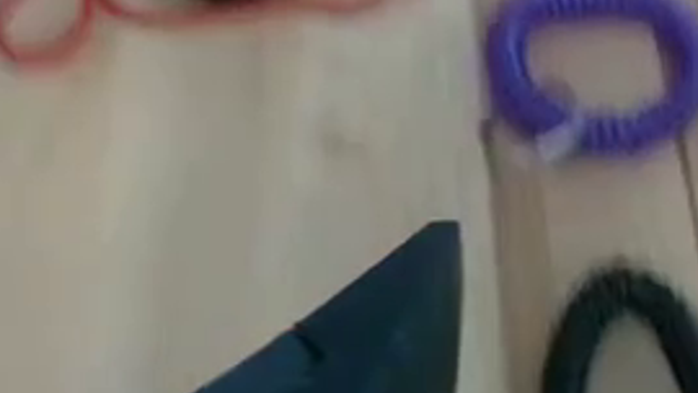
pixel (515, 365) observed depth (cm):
17.4
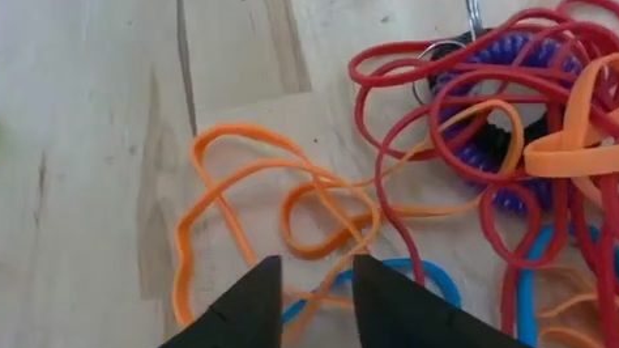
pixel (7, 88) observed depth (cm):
15.9
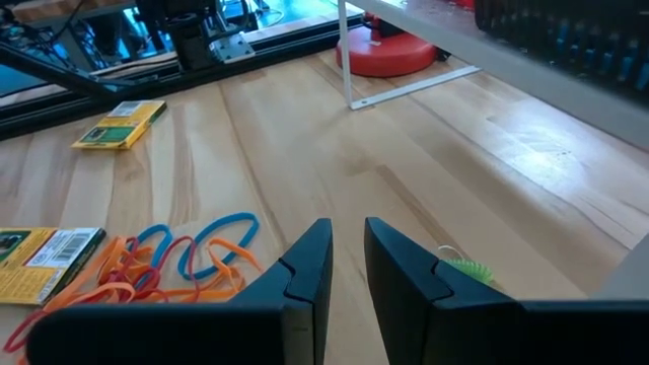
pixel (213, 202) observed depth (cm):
30.7
